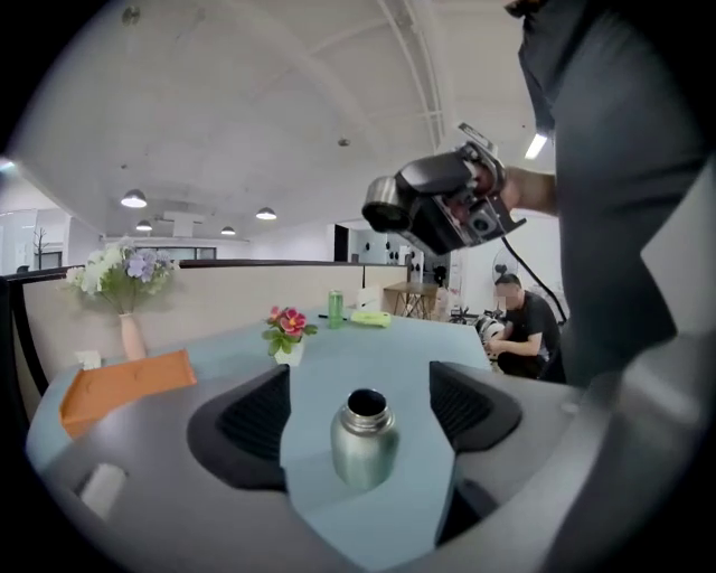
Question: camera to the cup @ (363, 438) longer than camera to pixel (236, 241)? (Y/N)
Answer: N

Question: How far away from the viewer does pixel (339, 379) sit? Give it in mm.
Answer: Estimated at 337 millimetres.

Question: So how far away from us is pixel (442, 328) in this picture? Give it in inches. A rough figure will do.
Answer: Roughly 26 inches from the viewpoint.

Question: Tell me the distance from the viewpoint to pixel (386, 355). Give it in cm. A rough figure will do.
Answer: It's roughly 45 centimetres from the lens.

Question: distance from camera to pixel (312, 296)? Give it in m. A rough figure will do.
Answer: Roughly 0.95 metres.

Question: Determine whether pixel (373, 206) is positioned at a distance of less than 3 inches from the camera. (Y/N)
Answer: N

